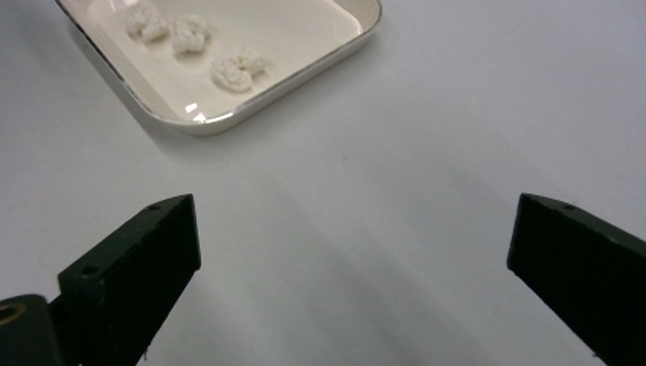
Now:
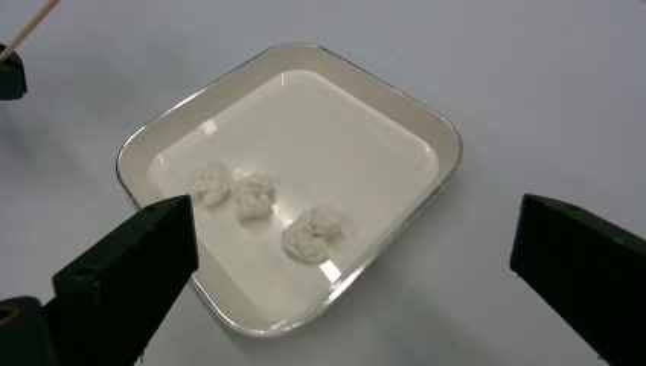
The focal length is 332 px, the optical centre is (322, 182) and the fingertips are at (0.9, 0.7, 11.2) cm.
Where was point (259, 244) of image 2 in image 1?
[191, 74]
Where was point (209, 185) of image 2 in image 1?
[148, 19]
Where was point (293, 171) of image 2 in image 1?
[230, 23]
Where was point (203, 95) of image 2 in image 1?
out of view
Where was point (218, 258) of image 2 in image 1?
[152, 83]
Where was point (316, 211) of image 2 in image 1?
[245, 47]
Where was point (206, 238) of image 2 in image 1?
[141, 67]
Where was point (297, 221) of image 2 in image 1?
[227, 54]
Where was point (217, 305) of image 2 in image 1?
[143, 102]
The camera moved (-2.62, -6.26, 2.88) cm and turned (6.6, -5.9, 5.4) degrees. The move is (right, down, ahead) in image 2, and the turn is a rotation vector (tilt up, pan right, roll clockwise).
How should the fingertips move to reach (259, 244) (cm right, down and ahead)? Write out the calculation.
In image 1: (191, 74)
Lens distortion: small
With the camera's turn undone = (191, 74) rotated by (-6.6, 5.9, -5.4) degrees = (225, 128)
Shift in y = 128 - 244 = -116 px
Pixels from centre = 128 - 182 = -54 px
Depth = (focal length * move down - pixels from centre * move ahead) / shift = (332 * (-6.26) - (-54) * 2.88) / (-116) = (-2078.32 - (-155.52)) / (-116) = -1922.8 / (-116) = 16.6 cm
Right of the camera = (x - centre x) * depth / focal length = (259 - 322) * 16.6 / 332 = -3.2 cm
Down from the camera = (y - centre y) * depth / focal length = (244 - 182) * 16.6 / 332 = 3.1 cm
Offset = (right, down, depth) - fingertips = (-3.2, 3.1, 16.6) - (0.9, 0.7, 11.2) = (-4.1, 2.4, 5.4) cm
Between the fingers? no
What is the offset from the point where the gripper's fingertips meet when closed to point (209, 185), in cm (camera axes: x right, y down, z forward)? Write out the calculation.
In image 1: (148, 19)
Lens distortion: small
With the camera's turn undone = (148, 19) rotated by (-6.6, 5.9, -5.4) degrees = (185, 84)
Shift in y = 84 - 185 = -101 px
Pixels from centre = 84 - 182 = -98 px
Depth = (focal length * move down - pixels from centre * move ahead) / shift = (332 * (-6.26) - (-98) * 2.88) / (-101) = (-2078.32 - (-282.24)) / (-101) = -1796.08 / (-101) = 17.8 cm
Right of the camera = (x - centre x) * depth / focal length = (209 - 322) * 17.8 / 332 = -6.1 cm
Down from the camera = (y - centre y) * depth / focal length = (185 - 182) * 17.8 / 332 = 0.2 cm
Offset = (right, down, depth) - fingertips = (-6.1, 0.2, 17.8) - (0.9, 0.7, 11.2) = (-7.0, -0.5, 6.6) cm
Between the fingers? no
